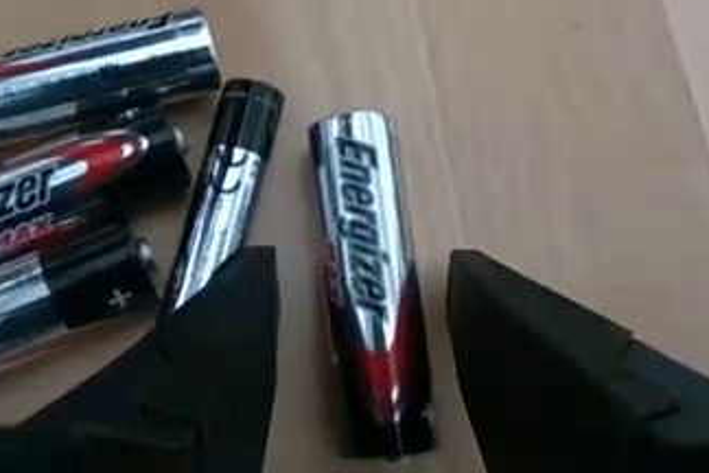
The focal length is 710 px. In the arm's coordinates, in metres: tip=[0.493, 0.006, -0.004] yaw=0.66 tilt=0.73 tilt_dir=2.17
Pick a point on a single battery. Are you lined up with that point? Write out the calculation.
Single battery: at (366, 270)
Where the gripper would land, going straight down: (369, 274)
Error right in the picture ≈ -0.002 m
Error up in the picture ≈ -0.001 m
Picture right, in the arm's axes = (cos(yaw), sin(yaw)) = (cos(0.66), sin(0.66)) = (0.790, 0.613)
Picture up, in the arm's axes = (-sin(yaw), cos(yaw)) = (-0.613, 0.790)
Move = error right × picture right + error up × picture up = -0.002 × (0.790, 0.613) + (-0.001) × (-0.613, 0.790) = (-0.001, -0.002) m
Target = tip + move = (0.493, 0.006) + (-0.001, -0.002) = (0.492, 0.004) m
Length of the move = √((-0.001)² + (-0.002)²) = 0.002 m
Lined up (within 0.02 m)? 0.002 < 0.02, so yes
